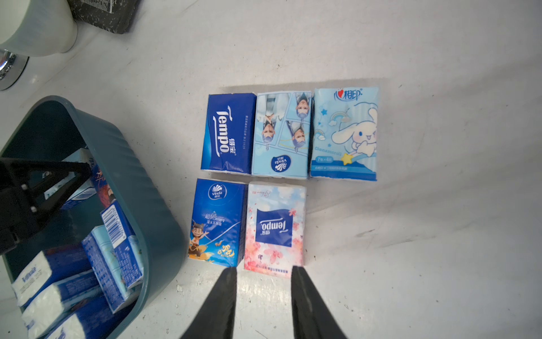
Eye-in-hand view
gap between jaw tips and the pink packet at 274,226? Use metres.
0.073 meters
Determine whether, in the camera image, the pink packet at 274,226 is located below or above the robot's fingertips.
above
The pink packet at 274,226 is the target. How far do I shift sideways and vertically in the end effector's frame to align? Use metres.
right by 0.009 meters, then down by 0.029 meters
